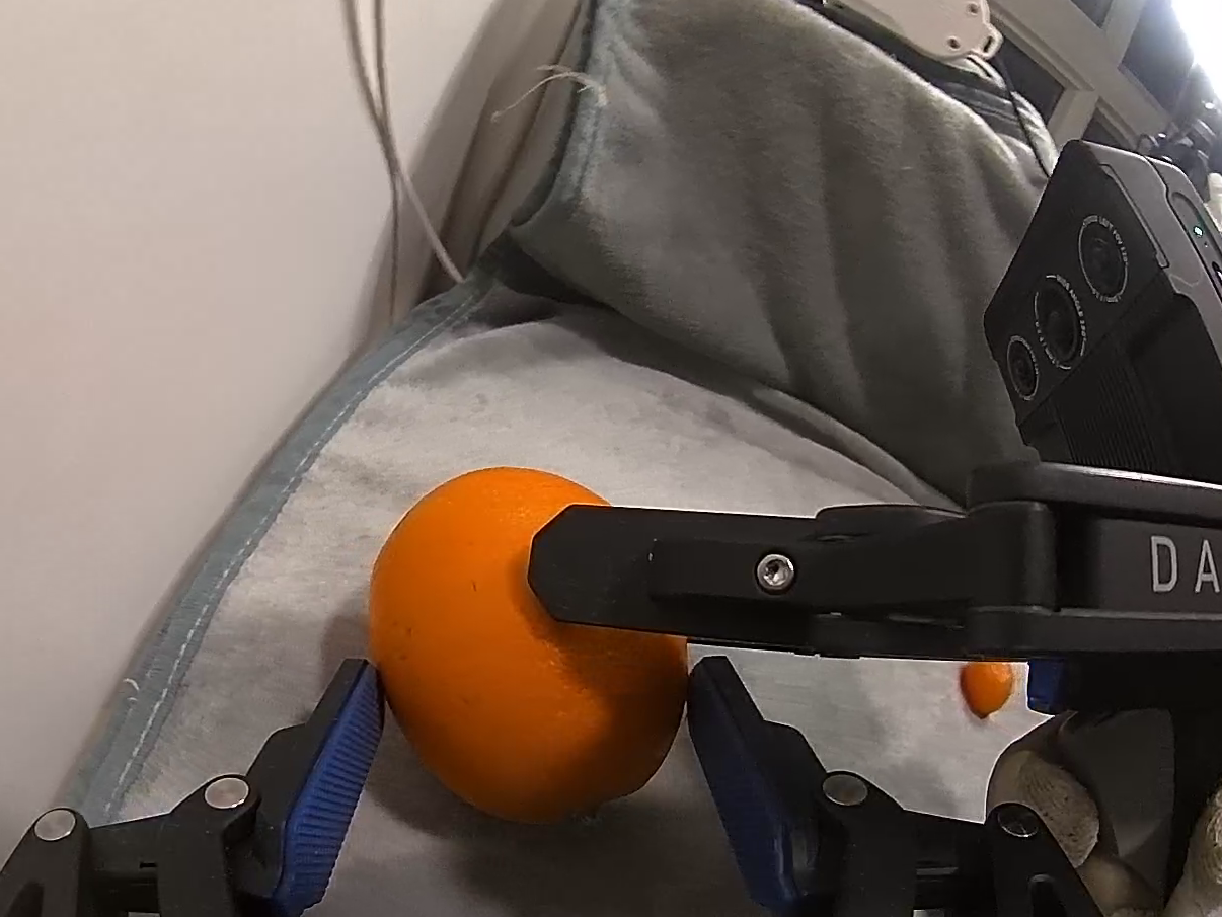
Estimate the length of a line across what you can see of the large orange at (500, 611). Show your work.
Real size ≈ 7.1 cm
Opposite edges: (431, 490), (610, 802)
Size in pixels = √((610 - 431)² + (802 - 490)²) = 360 px
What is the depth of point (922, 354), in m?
0.259
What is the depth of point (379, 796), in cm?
12.9
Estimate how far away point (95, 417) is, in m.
0.090
